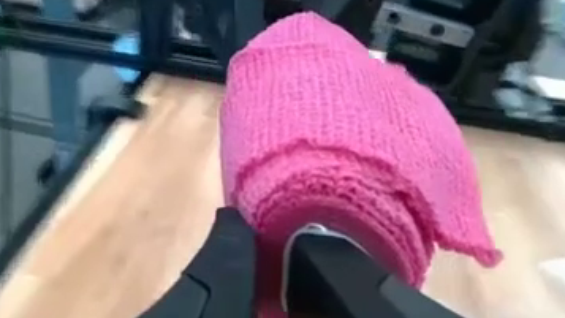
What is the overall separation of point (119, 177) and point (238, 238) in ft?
1.162

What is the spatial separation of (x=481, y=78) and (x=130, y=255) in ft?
1.337

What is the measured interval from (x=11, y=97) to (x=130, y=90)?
5.543 ft

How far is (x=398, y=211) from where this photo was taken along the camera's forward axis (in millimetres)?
96

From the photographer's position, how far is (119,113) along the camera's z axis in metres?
0.501

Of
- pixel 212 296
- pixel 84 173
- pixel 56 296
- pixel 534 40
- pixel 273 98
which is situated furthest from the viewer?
pixel 534 40

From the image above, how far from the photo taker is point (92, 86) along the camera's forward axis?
1496mm

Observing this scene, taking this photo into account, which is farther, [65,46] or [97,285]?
[65,46]

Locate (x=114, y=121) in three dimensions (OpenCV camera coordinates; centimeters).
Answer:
(-16.7, -3.8, 49.4)

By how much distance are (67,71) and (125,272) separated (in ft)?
3.939

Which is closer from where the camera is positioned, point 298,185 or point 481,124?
point 298,185

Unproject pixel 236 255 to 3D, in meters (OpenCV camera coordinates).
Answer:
(-0.007, 0.015, 0.081)

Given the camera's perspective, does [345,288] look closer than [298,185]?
Yes

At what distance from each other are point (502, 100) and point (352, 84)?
0.520m

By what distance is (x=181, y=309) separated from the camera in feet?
0.208

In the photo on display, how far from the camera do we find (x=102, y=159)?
43.8 centimetres

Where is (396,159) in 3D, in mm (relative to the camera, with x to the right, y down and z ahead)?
(22, 0, 104)

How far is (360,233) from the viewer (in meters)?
0.093

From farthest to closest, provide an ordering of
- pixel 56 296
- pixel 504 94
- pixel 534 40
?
1. pixel 504 94
2. pixel 534 40
3. pixel 56 296

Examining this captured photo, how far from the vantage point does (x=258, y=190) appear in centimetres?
9.7

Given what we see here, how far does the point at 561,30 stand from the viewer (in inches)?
139.39

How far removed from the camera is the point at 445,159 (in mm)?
118

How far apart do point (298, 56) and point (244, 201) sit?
42mm
